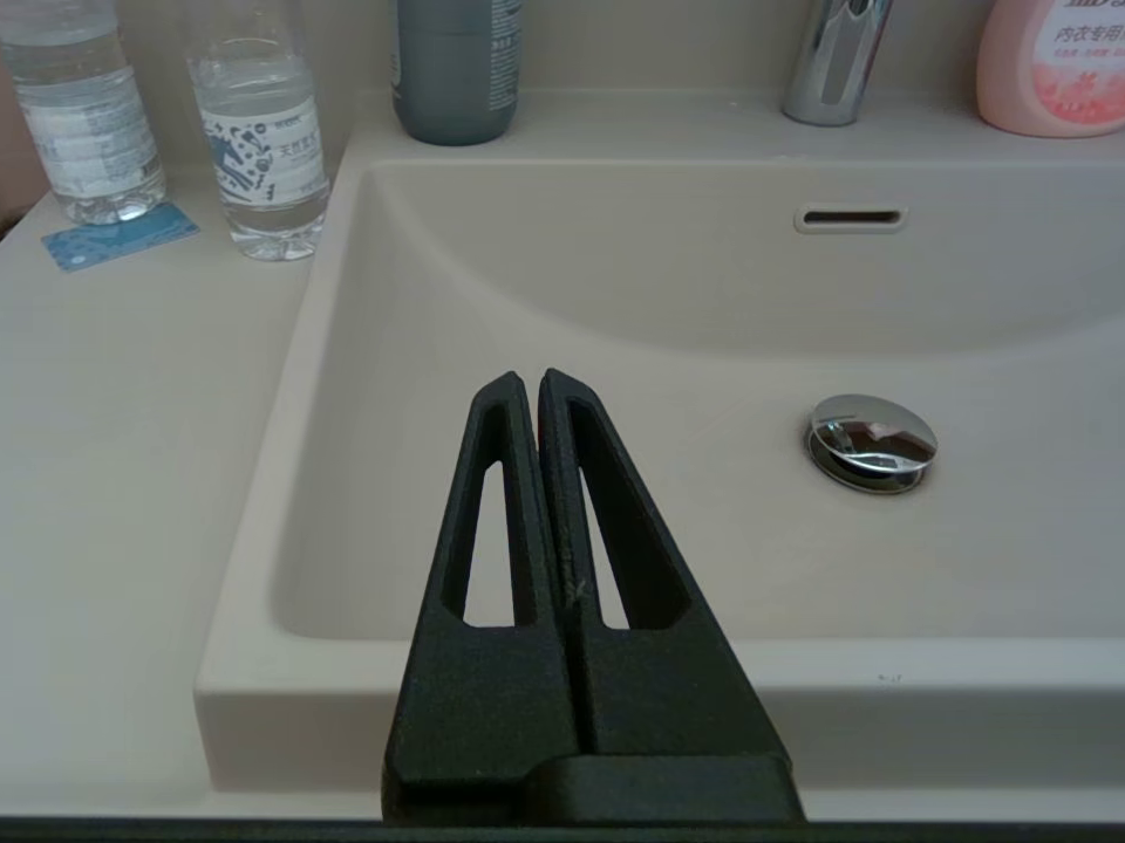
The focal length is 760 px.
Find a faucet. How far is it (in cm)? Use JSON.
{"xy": [834, 101], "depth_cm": 45.3}
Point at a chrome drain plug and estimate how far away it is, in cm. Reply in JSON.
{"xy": [871, 443], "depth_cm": 40.9}
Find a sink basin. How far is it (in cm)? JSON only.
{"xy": [965, 618], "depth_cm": 33.9}
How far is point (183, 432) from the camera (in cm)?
34.0
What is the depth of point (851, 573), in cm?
36.1
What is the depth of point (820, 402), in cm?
43.2
